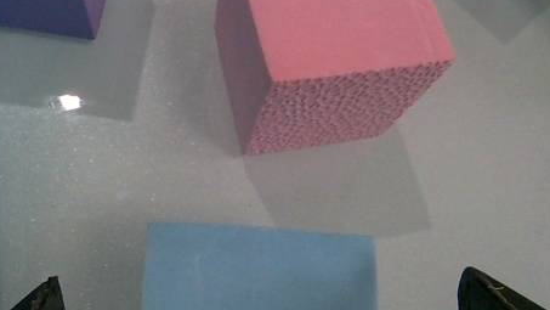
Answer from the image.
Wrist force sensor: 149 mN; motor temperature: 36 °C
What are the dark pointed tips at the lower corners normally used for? Gripping and picking up objects
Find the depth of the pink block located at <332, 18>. 0.144 meters
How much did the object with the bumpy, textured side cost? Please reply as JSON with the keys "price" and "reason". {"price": null, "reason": "The photo doesn't show what it cost, so I can't tell."}
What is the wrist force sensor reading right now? 149 mN
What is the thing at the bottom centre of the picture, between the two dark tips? A blue block
